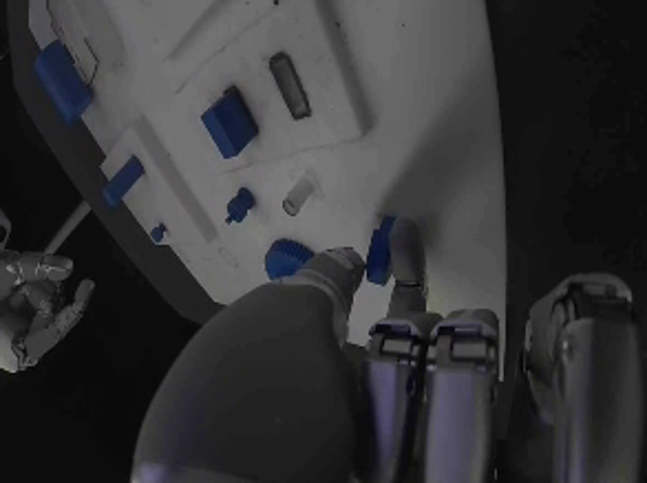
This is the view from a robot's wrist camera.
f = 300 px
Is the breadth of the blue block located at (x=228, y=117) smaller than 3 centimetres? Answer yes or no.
Yes

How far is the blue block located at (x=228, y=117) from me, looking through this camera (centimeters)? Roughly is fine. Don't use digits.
Twelve centimetres

